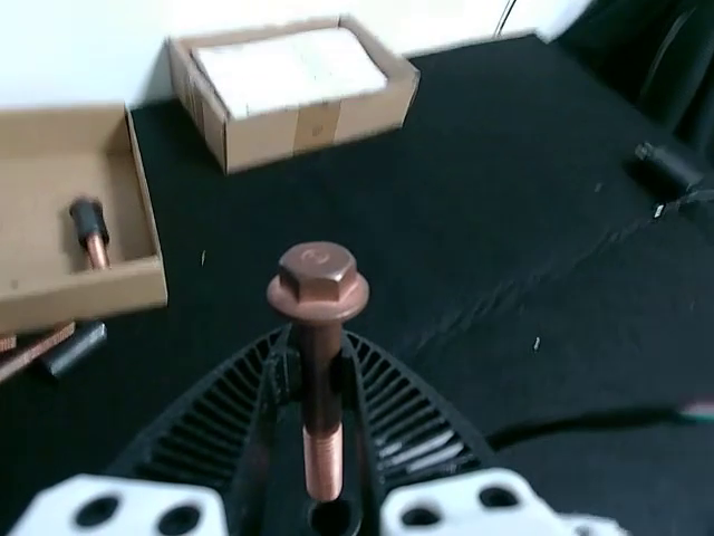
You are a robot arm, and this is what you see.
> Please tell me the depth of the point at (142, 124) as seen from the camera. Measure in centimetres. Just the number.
38.0
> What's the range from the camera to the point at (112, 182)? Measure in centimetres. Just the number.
34.3
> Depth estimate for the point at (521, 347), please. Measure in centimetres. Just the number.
34.4
